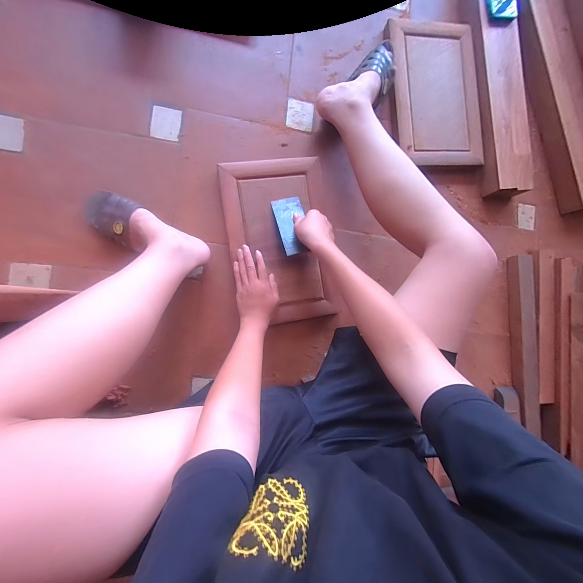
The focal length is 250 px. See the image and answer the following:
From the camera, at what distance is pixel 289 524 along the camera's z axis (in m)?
0.199

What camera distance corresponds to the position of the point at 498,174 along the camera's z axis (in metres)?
0.648

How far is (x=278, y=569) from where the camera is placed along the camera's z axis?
168 millimetres

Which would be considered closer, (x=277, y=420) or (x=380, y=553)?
(x=380, y=553)

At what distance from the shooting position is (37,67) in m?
0.536

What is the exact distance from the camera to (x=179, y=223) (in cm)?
56.4

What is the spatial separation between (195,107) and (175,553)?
744 millimetres

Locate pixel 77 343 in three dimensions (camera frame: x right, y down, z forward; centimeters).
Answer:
(-23.3, 5.7, 27.7)

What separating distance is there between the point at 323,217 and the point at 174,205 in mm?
331

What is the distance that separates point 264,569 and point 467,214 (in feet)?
2.679

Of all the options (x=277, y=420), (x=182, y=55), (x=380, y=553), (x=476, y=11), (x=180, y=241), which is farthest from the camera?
(x=476, y=11)

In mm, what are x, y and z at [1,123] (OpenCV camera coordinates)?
(-586, -339, 512)

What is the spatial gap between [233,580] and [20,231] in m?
0.699

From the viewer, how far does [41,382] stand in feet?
0.795

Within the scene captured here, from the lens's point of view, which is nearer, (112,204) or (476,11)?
(112,204)

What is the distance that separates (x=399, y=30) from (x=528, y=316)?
31.75 inches

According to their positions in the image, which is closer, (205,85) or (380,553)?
(380,553)

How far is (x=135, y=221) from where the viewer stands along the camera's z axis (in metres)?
0.482

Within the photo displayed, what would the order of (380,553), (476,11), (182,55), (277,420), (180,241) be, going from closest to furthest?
(380,553)
(277,420)
(180,241)
(182,55)
(476,11)

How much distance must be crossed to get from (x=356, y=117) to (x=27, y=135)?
2.233 feet

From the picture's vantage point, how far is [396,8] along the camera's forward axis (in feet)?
2.221

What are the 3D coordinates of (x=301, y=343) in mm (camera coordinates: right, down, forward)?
(23, 127, 617)

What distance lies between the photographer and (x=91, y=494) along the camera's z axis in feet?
0.756
